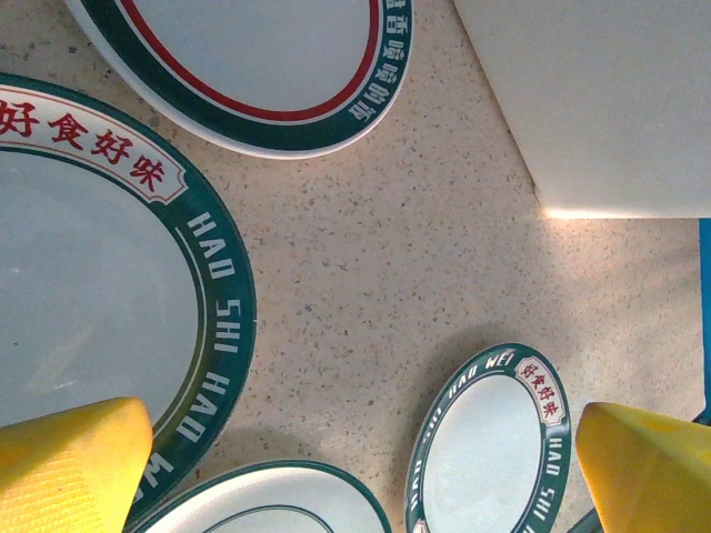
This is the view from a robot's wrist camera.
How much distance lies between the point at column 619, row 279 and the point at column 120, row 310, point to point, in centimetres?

45 cm

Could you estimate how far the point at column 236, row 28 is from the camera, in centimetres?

21 cm

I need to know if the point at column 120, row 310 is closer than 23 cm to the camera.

Yes

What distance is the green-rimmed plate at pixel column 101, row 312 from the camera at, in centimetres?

18 cm

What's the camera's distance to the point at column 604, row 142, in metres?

0.29 m

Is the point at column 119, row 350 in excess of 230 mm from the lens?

No

